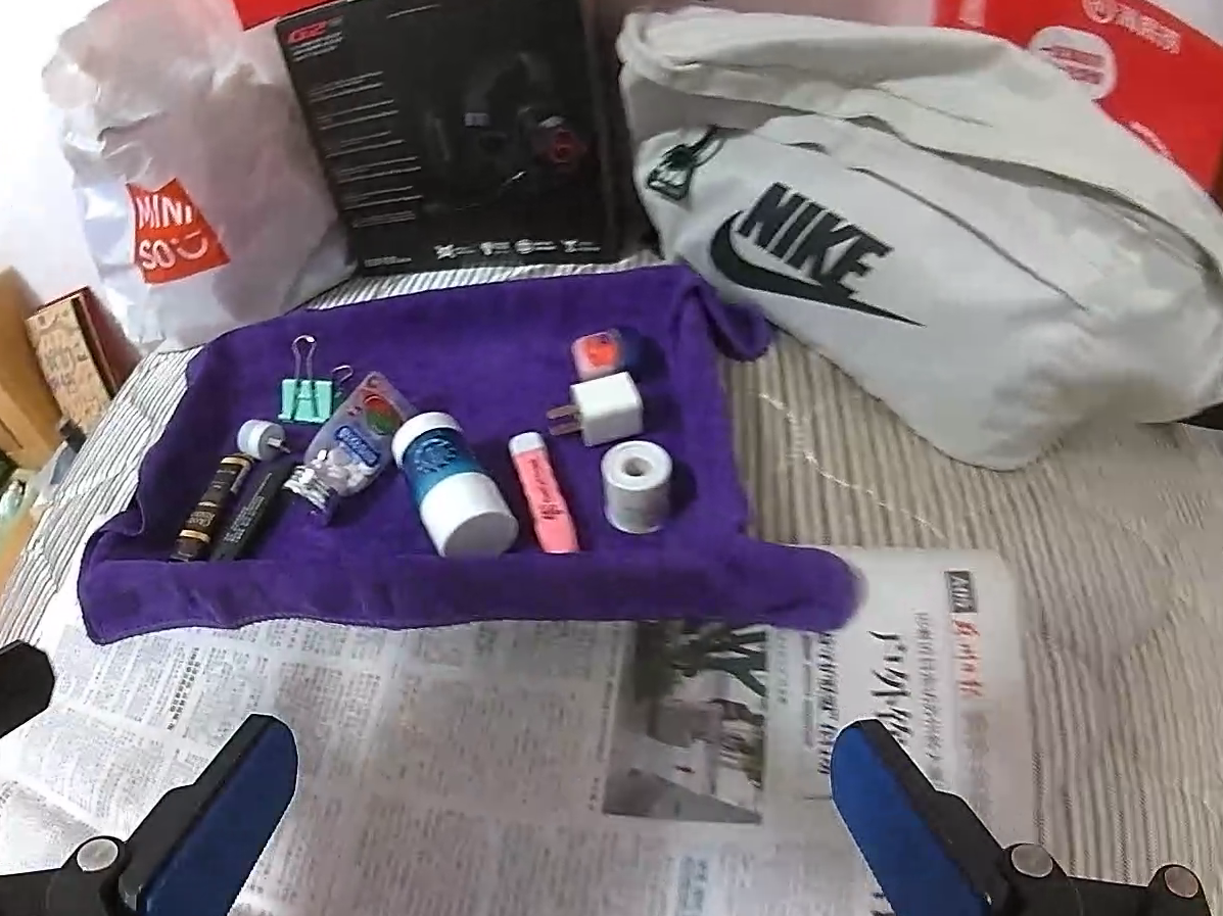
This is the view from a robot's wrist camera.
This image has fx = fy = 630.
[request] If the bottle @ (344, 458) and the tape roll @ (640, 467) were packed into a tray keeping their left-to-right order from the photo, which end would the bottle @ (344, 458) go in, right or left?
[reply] left
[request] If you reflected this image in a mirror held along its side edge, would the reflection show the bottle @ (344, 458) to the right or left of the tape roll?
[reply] right
